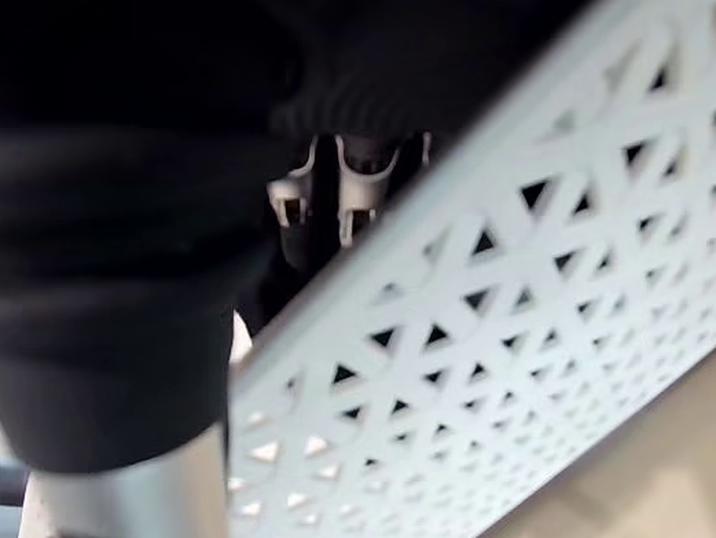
How far is the spot at pixel (x=691, y=350) beyond the spot at pixel (x=351, y=73) as seen from the camera in inches? Reply in plain English. Behind the spot at pixel (x=351, y=73), at a greater camera distance, sits the spot at pixel (x=691, y=350), by 3.3 inches.
Tell me how far it is between the spot at pixel (x=403, y=482) and the spot at pixel (x=623, y=97). Report lengths in inches. Reply in plain English. Between the spot at pixel (x=403, y=482) and the spot at pixel (x=623, y=97), the distance is 4.0 inches.
From where this photo was taken, how far away is the spot at pixel (x=623, y=97) in inches? Reply in plain English. Measured from the camera, the spot at pixel (x=623, y=97) is 2.7 inches away.
Distance of the spot at pixel (x=708, y=40) from the lens in inches? Reply in plain English. The camera sees the spot at pixel (x=708, y=40) at a depth of 2.7 inches.
